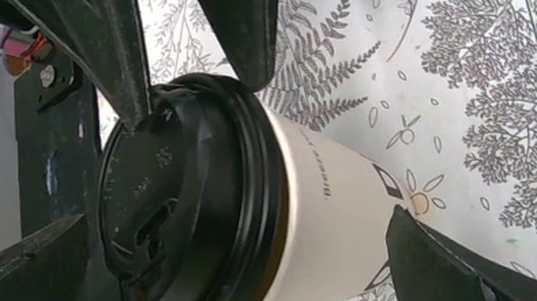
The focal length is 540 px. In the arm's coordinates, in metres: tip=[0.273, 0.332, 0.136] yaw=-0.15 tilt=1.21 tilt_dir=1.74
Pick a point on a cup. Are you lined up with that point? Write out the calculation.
Cup: at (240, 221)
Going straight down, the gripper lands at: (238, 227)
Offset right in the image ≈ 0.003 m
Offset up in the image ≈ 0.001 m
Image right, in the arm's axes = (cos(yaw), sin(yaw)) = (cos(-0.15), sin(-0.15)) = (0.989, -0.149)
Image up, in the arm's axes = (-sin(yaw), cos(yaw)) = (0.149, 0.989)
Move = offset right · image right + offset up · image up = 0.003 · (0.989, -0.149) + 0.001 · (0.149, 0.989) = (0.003, 0.001) m
New position = tip + move = (0.273, 0.332) + (0.003, 0.001) = (0.276, 0.333) m
Length of the move = √(0.003² + 0.001²) = 0.003 m
Lined up (within 0.02 m)? 0.003 < 0.02, so yes
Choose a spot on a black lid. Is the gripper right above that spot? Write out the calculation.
Black lid: at (192, 180)
Going straight down, the gripper lands at: (238, 227)
Offset right in the image ≈ -0.007 m
Offset up in the image ≈ 0.012 m
Image right, in the arm's axes = (cos(yaw), sin(yaw)) = (cos(-0.15), sin(-0.15)) = (0.989, -0.149)
Image up, in the arm's axes = (-sin(yaw), cos(yaw)) = (0.149, 0.989)
Move = offset right · image right + offset up · image up = -0.007 · (0.989, -0.149) + 0.012 · (0.149, 0.989) = (-0.005, 0.013) m
New position = tip + move = (0.273, 0.332) + (-0.005, 0.013) = (0.268, 0.345) m
Length of the move = √((-0.005)² + 0.013²) = 0.014 m
Lined up (within 0.02 m)? 0.014 < 0.02, so yes
